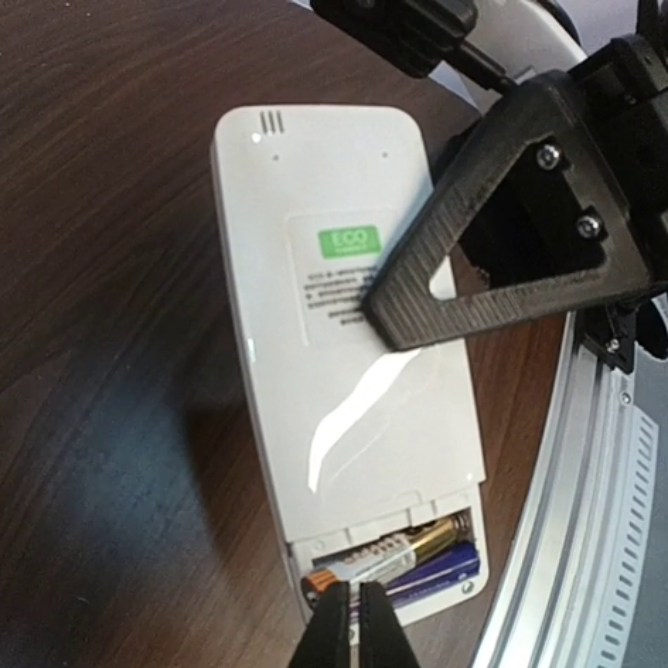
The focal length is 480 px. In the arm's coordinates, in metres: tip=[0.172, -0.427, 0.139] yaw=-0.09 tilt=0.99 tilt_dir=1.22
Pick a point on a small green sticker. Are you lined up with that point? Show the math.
Small green sticker: at (348, 241)
Spot straight below the gripper: (252, 596)
Gap right in the picture ≈ -0.012 m (measured parallel to the ground, though from here the point appears right of the landing spot)
Gap up in the picture ≈ 0.075 m
Picture right, in the arm's axes = (cos(yaw), sin(yaw)) = (cos(-0.09), sin(-0.09)) = (0.996, -0.090)
Picture up, in the arm's axes = (-sin(yaw), cos(yaw)) = (0.090, 0.996)
Move = gap right · picture right + gap up · picture up = -0.012 · (0.996, -0.090) + 0.075 · (0.090, 0.996) = (-0.005, 0.076) m
New position = tip + move = (0.172, -0.427) + (-0.005, 0.076) = (0.167, -0.351) m
Distance to move = √((-0.005)² + 0.076²) = 0.076 m
Lined up (within 0.02 m)? 0.076 ≥ 0.02, so no
